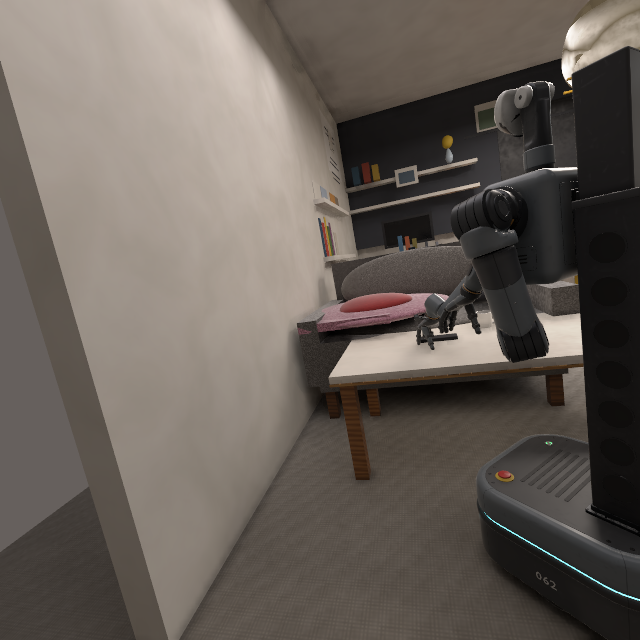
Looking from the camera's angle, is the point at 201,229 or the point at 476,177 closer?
the point at 201,229

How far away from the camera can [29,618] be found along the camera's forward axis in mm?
1108

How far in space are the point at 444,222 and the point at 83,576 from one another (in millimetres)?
4884

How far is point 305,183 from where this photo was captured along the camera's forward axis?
2.859 m

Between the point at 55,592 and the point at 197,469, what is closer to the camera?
the point at 197,469

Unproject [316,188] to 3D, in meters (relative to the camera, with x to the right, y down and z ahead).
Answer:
(-0.032, -1.199, 3.187)

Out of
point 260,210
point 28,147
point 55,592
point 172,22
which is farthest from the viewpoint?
point 260,210

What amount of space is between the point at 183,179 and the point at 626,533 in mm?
1580

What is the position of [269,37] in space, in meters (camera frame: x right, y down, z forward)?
(-0.353, -1.977, 2.445)

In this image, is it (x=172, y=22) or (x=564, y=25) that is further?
(x=564, y=25)

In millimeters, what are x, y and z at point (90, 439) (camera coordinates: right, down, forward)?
(-558, 290, 849)

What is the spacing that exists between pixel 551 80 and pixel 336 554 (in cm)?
545.6

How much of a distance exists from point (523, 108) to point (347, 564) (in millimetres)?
1356

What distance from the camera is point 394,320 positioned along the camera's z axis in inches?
75.92

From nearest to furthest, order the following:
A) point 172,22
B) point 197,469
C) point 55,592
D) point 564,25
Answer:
point 197,469 < point 55,592 < point 172,22 < point 564,25

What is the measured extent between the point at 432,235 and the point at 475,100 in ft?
6.093

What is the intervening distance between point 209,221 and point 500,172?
441.8 centimetres

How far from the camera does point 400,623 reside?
0.893 m

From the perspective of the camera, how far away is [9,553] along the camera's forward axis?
143.6cm

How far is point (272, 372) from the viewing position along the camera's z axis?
176.3 centimetres

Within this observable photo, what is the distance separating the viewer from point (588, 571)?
0.752 m

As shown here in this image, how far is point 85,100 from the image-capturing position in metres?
0.892

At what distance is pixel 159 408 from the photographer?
99.7 centimetres
